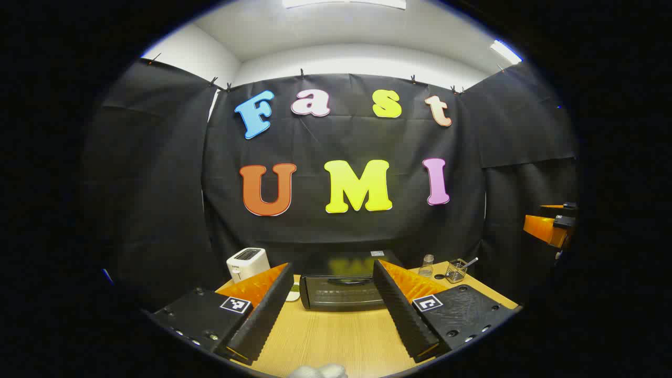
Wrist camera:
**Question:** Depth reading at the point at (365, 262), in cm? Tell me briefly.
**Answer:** Somewhere near 49.6 cm.

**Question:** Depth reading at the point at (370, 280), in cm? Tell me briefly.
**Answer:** Somewhere near 39.8 cm.

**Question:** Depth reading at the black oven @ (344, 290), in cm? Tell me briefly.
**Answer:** Somewhere near 41.7 cm.

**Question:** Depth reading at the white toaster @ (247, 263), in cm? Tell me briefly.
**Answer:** Somewhere near 50.8 cm.

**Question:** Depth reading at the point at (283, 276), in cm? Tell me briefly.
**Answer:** Somewhere near 11.6 cm.

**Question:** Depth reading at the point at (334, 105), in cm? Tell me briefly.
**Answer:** Somewhere near 83.0 cm.

